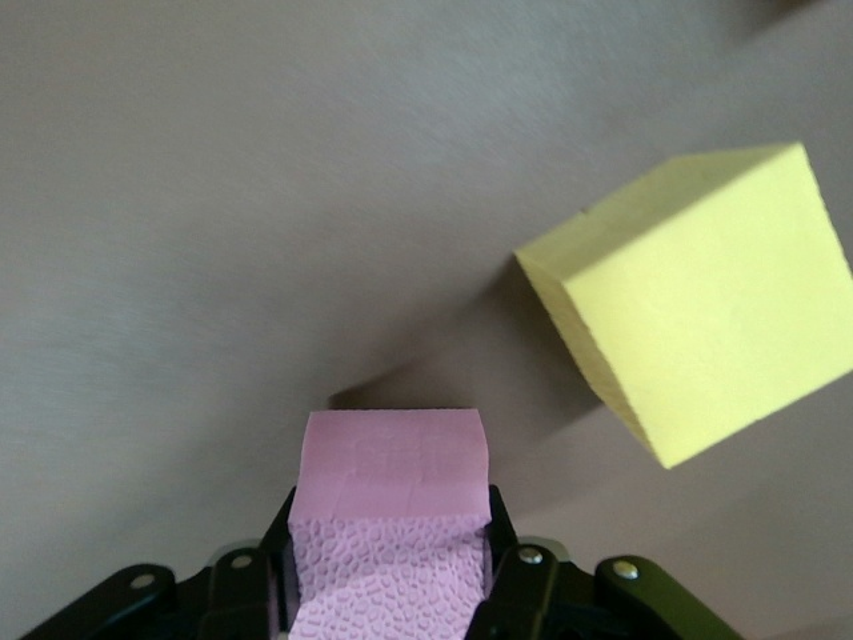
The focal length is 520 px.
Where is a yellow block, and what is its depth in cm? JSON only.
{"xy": [697, 292], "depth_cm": 12.4}
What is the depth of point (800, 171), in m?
0.117
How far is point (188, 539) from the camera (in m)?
0.202
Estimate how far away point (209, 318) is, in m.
0.181
